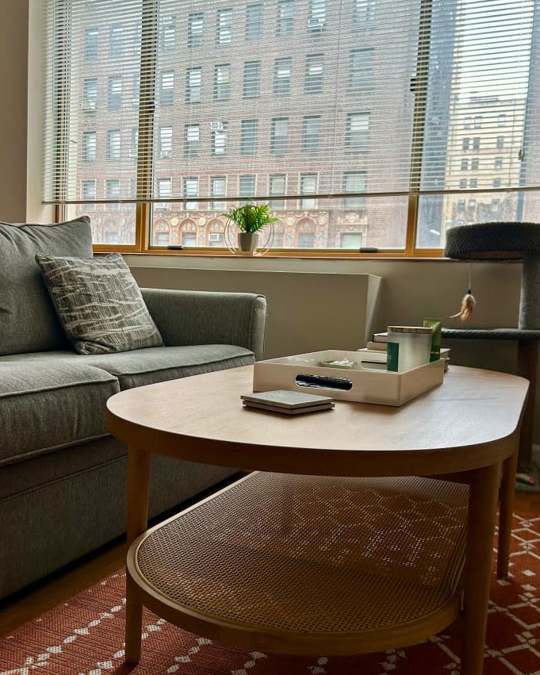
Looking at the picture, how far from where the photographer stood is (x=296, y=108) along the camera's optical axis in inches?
130

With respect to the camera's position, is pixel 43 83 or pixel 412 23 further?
pixel 43 83

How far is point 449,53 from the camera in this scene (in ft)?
9.74

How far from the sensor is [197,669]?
112 cm

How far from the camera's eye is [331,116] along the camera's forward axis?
3.22 meters

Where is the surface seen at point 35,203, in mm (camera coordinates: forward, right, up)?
(3937, -1448, 825)

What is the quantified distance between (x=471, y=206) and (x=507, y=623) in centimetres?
209

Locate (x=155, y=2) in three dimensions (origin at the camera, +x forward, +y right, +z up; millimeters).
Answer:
(3677, -658, 1916)

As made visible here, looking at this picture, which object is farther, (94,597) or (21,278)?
(21,278)

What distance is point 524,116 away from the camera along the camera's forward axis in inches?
111

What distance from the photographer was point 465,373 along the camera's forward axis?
174cm

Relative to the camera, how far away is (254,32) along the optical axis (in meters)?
3.39

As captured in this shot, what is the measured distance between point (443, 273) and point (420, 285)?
119 millimetres

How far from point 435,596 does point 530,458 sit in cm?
178

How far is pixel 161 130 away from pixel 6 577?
291 cm

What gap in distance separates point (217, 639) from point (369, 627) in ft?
0.65

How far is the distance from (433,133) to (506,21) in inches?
21.9

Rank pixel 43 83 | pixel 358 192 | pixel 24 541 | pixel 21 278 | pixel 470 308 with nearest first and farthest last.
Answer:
1. pixel 24 541
2. pixel 21 278
3. pixel 470 308
4. pixel 358 192
5. pixel 43 83

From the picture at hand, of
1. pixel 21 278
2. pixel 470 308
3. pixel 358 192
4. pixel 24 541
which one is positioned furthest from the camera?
pixel 358 192

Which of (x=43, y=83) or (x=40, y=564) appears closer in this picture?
(x=40, y=564)

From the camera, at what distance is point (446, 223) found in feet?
9.92

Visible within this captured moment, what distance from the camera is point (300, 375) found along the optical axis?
1.26 meters

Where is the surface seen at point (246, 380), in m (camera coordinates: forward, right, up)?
(1.44, -0.05, -0.10)
